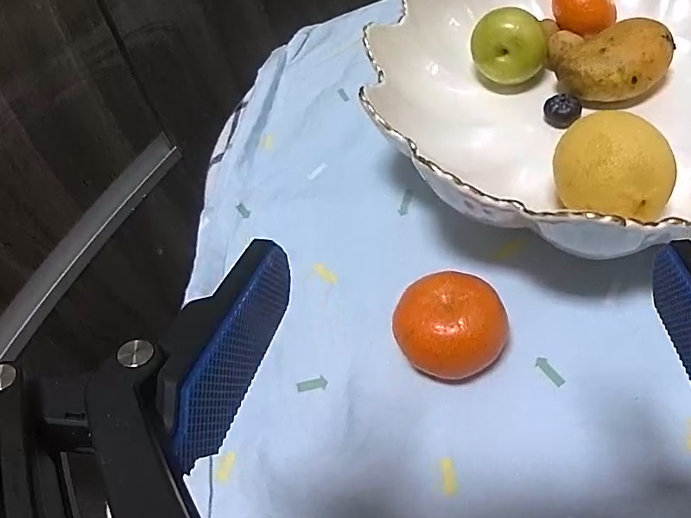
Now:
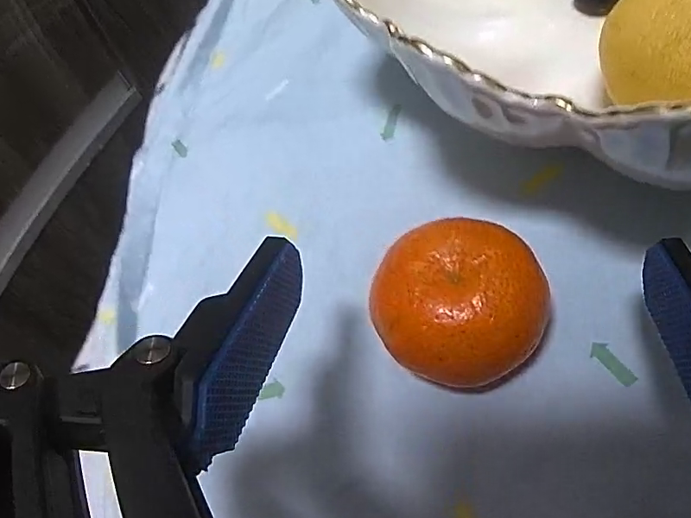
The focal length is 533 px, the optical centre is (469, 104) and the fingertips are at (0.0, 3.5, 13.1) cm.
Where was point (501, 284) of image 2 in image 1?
[477, 313]
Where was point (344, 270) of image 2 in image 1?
[370, 306]
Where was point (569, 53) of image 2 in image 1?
[536, 157]
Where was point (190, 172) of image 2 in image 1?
[251, 229]
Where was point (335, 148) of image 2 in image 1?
[363, 218]
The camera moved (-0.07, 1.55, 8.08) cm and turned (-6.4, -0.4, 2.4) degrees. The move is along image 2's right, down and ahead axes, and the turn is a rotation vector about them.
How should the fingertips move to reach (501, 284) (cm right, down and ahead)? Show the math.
Same point in image 1: (477, 313)
Lens distortion: too large to triangulate
Estimated depth ≈ 12.0 cm
Right of the camera = (x - centre x) × depth / focal length = (501 - 469) × 12.0 / 533 = 0.7 cm
Down from the camera = (y - centre y) × depth / focal length = (284 - 104) × 12.0 / 533 = 4.1 cm
From the fingertips = (right, down, depth) - fingertips = (0.7, 4.1, 12.0) - (0.0, 3.5, 13.1) = (0.7, 0.6, -1.1) cm
Between the fingers? yes
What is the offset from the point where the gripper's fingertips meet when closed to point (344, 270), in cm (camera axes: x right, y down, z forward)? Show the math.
Same point in image 1: (370, 306)
Lens distortion: noticeable, but triangulation still works here
Corrected for the turn = (370, 306) rotated by (6.4, 0.4, -2.4) degrees = (384, 244)
Shift in x = 384 - 344 = 40 px
Pixels from centre = 384 - 469 = -85 px
Depth = (focal length × move right - pixels from centre × move ahead) / shift = (533 × (-0.07) - (-85) × 8.08) / 40 = (-37.31 - (-686.8)) / 40 = 649.49 / 40 = 16.2 cm
Right of the camera ≈ -4.0 cm
Down from the camera ≈ 5.3 cm
From the fingertips = (right, down, depth) - fingertips = (-4.0, 5.3, 16.2) - (0.0, 3.5, 13.1) = (-4.0, 1.8, 3.1) cm
Between the fingers? no
